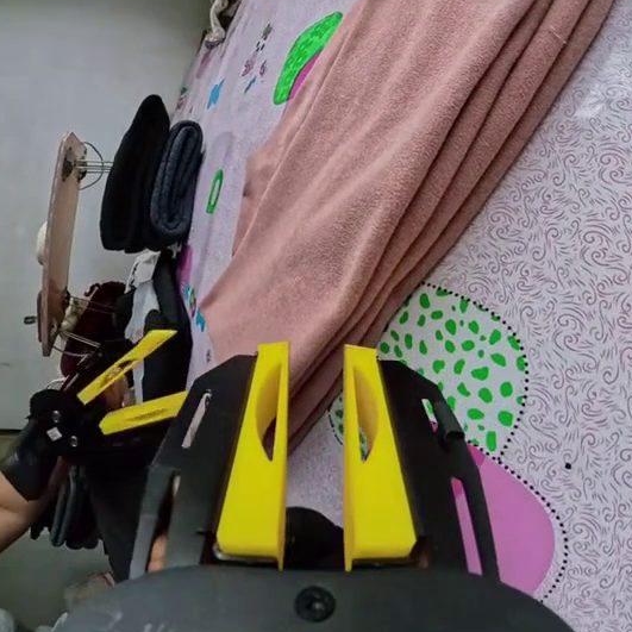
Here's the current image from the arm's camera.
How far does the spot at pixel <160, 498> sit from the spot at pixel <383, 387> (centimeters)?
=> My estimate is 6.7 cm.
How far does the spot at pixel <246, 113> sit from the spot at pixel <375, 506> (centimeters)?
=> My estimate is 60.9 cm.
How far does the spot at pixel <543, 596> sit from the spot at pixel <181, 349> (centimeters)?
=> My estimate is 60.3 cm.
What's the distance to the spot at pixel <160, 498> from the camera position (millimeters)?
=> 62 mm, roughly.
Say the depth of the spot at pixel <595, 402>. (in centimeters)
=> Somewhere near 10.7 cm.
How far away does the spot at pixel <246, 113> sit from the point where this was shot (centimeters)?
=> Somewhere near 51.4 cm.
